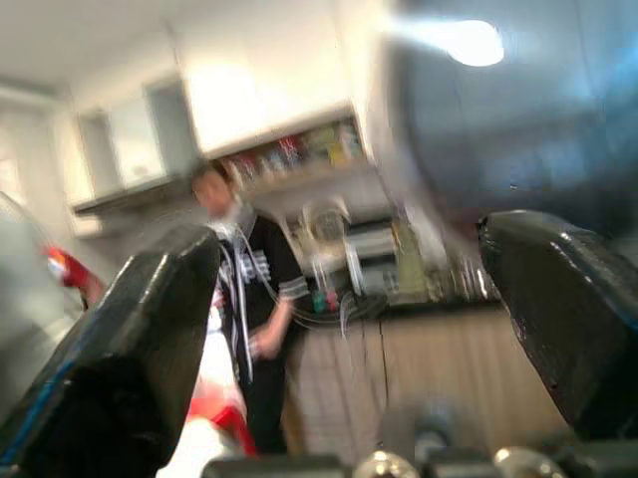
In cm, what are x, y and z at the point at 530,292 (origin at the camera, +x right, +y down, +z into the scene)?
(4.3, 1.2, 8.1)

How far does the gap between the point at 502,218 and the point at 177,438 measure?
0.083 metres

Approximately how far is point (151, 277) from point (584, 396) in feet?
0.256

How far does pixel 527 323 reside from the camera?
0.083 meters

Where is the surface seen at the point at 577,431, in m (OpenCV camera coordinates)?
(0.046, 0.035, 0.070)

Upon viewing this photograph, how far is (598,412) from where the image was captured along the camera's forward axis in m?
0.066

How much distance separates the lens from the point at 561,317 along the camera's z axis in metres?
0.072

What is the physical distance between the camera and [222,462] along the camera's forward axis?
5.4 cm

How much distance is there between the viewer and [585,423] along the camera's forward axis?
2.71 inches

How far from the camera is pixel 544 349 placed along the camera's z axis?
0.078 m

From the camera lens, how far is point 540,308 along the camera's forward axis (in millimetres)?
78

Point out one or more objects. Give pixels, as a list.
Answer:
- shelf (300, 150)
- person (250, 329)

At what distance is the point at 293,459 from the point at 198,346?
34 mm

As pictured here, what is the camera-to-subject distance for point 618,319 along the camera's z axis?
6.0 cm
